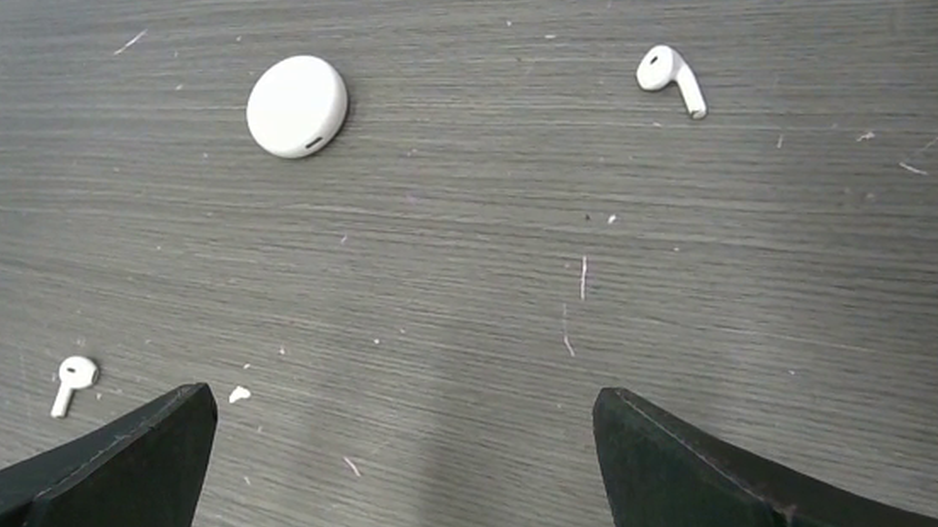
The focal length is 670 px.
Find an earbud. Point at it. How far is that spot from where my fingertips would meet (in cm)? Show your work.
Where the fingertips would meet: at (400, 402), depth: about 14.9 cm
Earbud: at (663, 67), depth: about 24.8 cm
Forward = object depth - fingertip depth = 24.8 - 14.9 = 9.9 cm
Right of the fingertips: about 9.7 cm
Down from the fingertips: about -11.3 cm
Distance = sqrt(forward^2 + right^2 + down^2) = sqrt(9.9^2 + 9.7^2 + (-11.3)^2) = 17.9 cm
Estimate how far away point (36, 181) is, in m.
0.39
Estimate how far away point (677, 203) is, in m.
0.24
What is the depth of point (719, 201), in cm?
23.6
